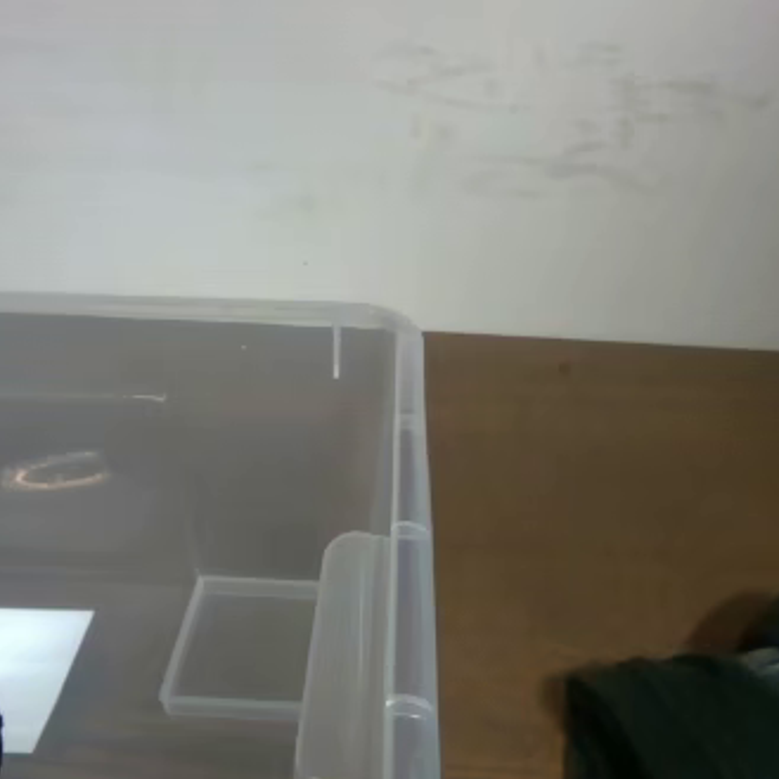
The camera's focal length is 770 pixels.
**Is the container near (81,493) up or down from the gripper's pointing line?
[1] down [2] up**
[1]

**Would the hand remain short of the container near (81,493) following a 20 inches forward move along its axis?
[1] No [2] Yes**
[1]

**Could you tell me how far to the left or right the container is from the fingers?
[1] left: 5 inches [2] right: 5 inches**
[1]

